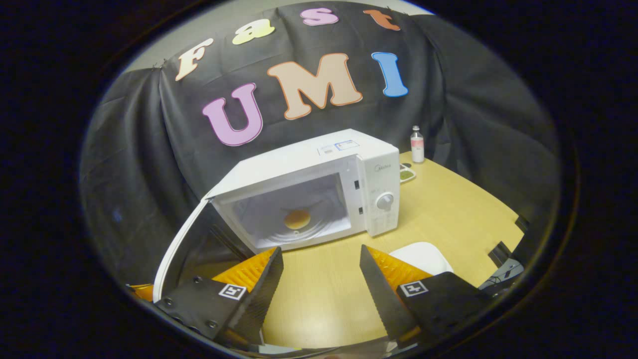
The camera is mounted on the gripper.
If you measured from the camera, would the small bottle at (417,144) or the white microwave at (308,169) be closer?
white microwave
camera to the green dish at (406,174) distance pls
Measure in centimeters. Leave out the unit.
58
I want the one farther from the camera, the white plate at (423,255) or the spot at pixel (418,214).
spot at pixel (418,214)
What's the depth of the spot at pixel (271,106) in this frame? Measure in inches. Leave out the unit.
23
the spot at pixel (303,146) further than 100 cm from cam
no
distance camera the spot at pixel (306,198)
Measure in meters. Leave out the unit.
0.56
